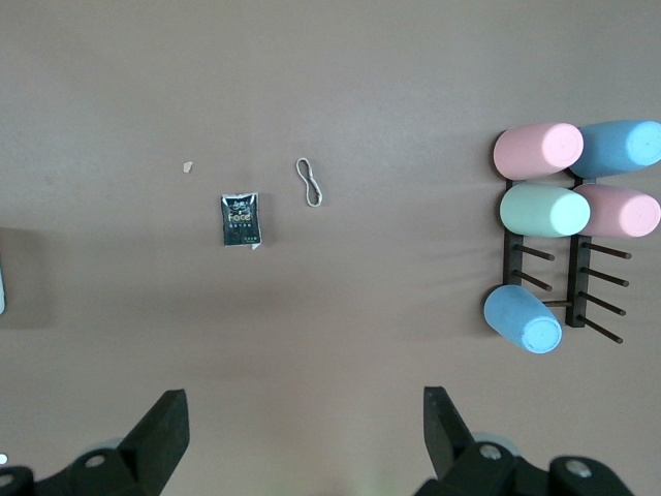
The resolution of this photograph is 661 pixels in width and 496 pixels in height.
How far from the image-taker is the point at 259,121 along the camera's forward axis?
58.2 cm

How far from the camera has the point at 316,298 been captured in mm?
633

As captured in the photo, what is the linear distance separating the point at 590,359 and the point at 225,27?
0.768 metres

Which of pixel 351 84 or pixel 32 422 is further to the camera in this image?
pixel 32 422

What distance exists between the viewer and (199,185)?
1.961 ft

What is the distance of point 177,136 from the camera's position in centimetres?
58.3

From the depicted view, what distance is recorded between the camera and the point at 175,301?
0.629m

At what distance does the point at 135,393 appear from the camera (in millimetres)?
656

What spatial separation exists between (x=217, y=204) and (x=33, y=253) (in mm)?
296

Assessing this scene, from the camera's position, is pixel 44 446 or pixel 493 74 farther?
pixel 44 446

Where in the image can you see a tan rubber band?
(309, 182)

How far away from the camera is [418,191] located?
1.982 ft

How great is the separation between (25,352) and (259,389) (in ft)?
1.253

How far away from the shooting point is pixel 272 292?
2.069ft

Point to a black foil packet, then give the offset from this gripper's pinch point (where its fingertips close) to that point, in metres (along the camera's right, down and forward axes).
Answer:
(241, 221), offset (-0.124, -0.101, 0.423)

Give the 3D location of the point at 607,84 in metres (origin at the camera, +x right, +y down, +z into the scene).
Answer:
(0.400, -0.241, 0.577)

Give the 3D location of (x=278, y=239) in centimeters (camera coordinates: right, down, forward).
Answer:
(-8.4, -1.6, 61.5)

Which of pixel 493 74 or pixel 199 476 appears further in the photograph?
pixel 199 476

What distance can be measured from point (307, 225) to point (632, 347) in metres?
0.573
